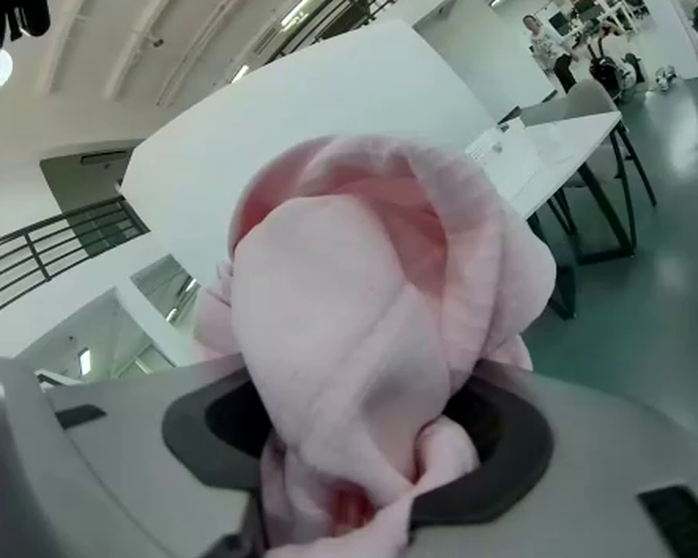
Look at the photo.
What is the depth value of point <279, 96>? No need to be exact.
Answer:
6 feet
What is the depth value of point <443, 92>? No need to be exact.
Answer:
5 feet
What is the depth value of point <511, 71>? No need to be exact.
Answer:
10 feet
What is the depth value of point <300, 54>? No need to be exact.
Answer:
6 feet
